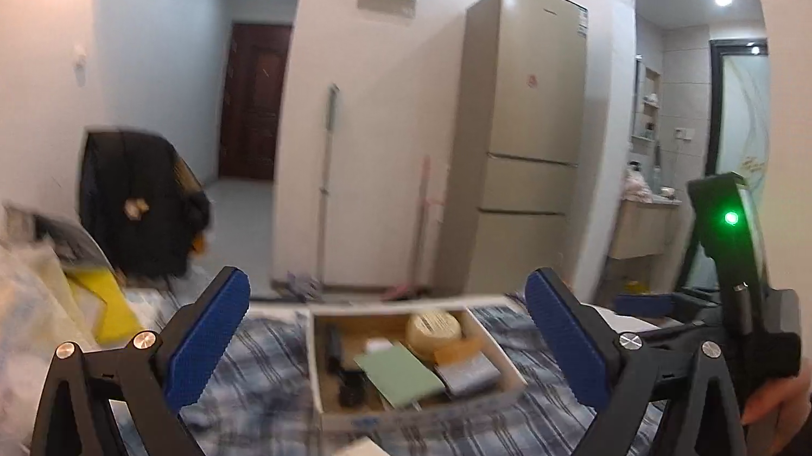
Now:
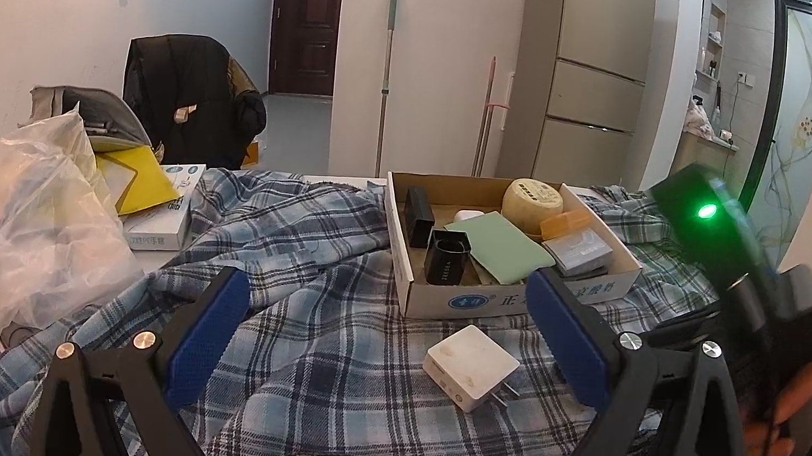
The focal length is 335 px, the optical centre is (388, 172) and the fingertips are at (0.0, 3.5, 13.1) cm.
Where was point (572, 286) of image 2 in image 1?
[459, 404]
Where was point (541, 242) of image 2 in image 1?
[434, 368]
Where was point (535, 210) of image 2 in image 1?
[432, 341]
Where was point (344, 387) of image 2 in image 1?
out of view
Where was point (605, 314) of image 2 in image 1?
[490, 423]
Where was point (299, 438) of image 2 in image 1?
out of view
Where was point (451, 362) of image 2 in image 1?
out of view
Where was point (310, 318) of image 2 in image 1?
[252, 433]
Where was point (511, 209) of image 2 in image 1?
[412, 339]
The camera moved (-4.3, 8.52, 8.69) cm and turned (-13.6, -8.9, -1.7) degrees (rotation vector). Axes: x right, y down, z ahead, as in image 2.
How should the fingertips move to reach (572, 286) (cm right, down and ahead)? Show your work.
Same point in image 1: (459, 404)
Lens distortion: too large to triangulate
Depth by eye: about 23.4 cm
Right of the camera: about 15.3 cm
Down from the camera: about 9.4 cm
Offset = (right, down, depth) - fingertips = (15.3, 9.4, 23.4) - (0.0, 3.5, 13.1) = (15.3, 5.9, 10.3) cm
Between the fingers? no
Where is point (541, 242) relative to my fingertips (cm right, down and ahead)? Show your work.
Same point in image 1: (434, 368)
Lens distortion: too large to triangulate
Depth by eye: about 32.4 cm
Right of the camera: about 16.3 cm
Down from the camera: about 7.4 cm
Offset = (right, down, depth) - fingertips = (16.3, 7.4, 32.4) - (0.0, 3.5, 13.1) = (16.3, 3.9, 19.3) cm
Between the fingers? no
